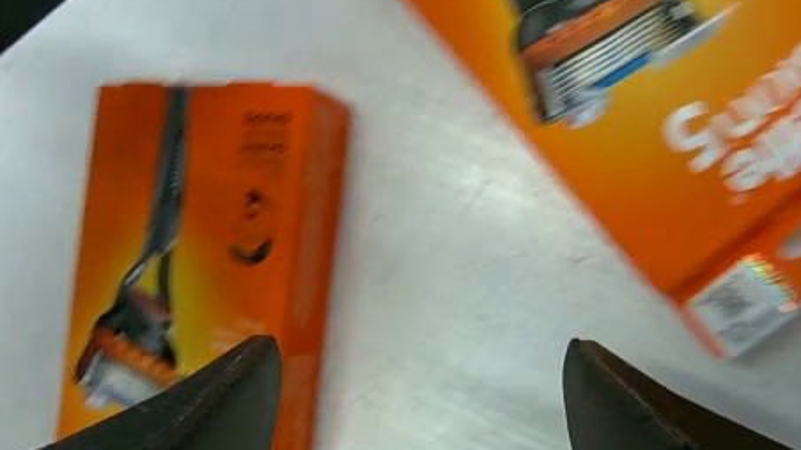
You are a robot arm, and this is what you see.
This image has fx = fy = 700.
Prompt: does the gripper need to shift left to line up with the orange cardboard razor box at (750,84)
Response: No

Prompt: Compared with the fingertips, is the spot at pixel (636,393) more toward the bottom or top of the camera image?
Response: Bottom.

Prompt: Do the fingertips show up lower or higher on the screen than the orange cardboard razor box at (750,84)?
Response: Lower.

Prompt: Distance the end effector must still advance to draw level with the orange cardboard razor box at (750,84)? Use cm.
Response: 6.8cm forward.

